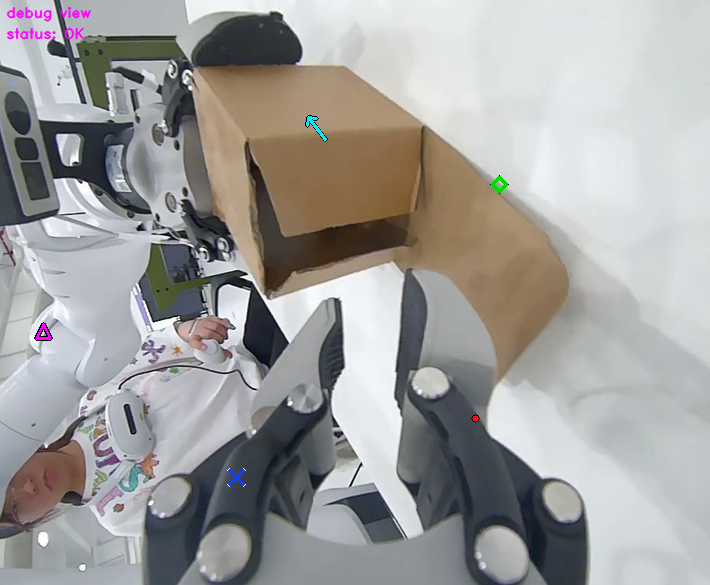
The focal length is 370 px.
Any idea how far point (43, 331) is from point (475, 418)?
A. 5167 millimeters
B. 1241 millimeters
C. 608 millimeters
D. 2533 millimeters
C. 608 millimeters

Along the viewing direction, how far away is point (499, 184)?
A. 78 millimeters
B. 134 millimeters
B. 134 millimeters

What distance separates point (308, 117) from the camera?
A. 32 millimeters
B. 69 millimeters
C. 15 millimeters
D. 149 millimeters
D. 149 millimeters

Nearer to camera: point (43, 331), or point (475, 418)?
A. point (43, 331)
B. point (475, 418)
B. point (475, 418)

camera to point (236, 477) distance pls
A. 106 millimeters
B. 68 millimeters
B. 68 millimeters

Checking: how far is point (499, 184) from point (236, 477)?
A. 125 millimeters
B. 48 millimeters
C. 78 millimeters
A. 125 millimeters

